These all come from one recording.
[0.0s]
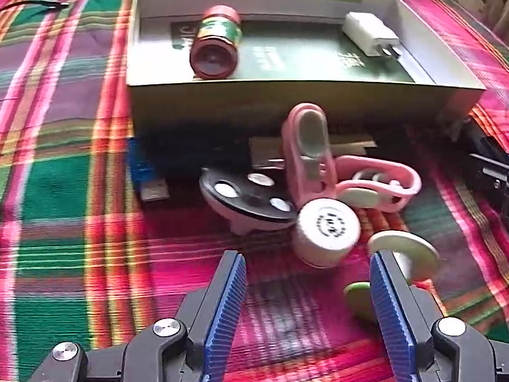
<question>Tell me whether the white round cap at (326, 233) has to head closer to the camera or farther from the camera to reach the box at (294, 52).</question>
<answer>Farther</answer>
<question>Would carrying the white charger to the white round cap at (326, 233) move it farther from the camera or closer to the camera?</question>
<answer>Closer</answer>
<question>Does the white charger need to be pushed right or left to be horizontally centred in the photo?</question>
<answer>Left</answer>
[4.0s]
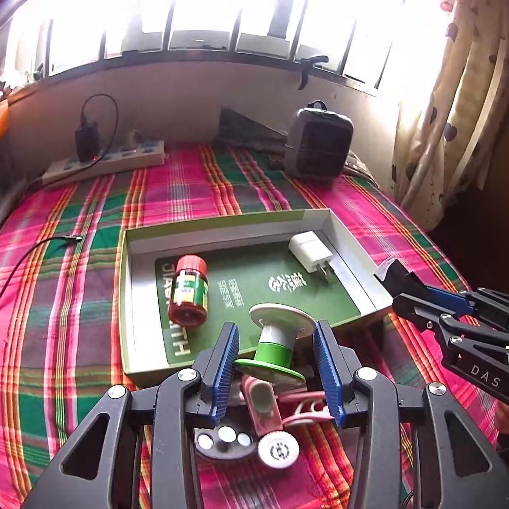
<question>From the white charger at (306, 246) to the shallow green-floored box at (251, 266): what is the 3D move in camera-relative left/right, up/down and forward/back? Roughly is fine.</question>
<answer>Left by 2 inches, down by 1 inch, back by 0 inches</answer>
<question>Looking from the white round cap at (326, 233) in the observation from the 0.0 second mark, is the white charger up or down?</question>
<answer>Up</answer>
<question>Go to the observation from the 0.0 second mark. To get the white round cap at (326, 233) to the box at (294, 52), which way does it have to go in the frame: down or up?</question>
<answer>Up</answer>
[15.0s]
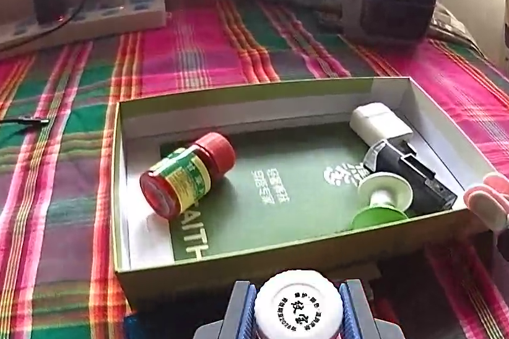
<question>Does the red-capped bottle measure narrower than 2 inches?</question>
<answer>Yes</answer>
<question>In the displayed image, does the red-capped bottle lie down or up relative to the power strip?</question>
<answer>Down</answer>
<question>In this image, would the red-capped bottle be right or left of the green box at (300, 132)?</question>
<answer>Left</answer>
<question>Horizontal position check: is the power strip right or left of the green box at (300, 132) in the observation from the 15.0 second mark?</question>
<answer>Left</answer>
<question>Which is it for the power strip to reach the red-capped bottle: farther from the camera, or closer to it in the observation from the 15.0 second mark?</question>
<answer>Closer</answer>
